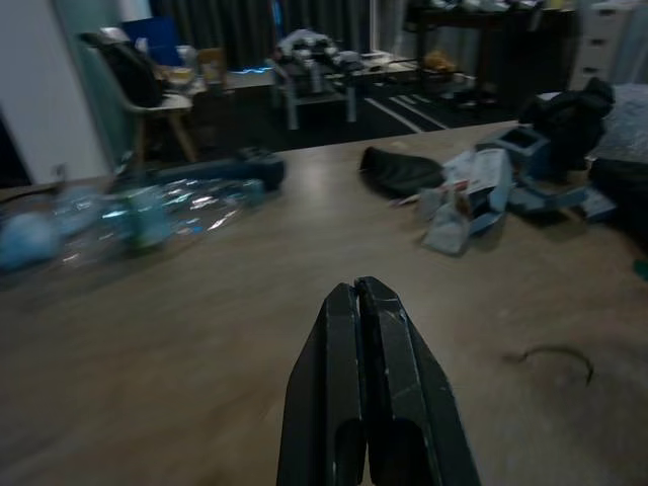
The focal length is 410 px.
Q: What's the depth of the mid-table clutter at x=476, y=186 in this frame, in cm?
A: 41.9 cm
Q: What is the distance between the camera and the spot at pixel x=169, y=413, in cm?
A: 23.4 cm
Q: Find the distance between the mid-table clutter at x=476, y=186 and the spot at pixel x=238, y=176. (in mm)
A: 261 mm
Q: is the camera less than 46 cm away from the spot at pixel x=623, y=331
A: yes
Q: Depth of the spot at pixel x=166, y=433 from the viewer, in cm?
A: 22.3 cm
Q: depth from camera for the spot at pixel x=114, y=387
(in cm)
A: 25.3 cm
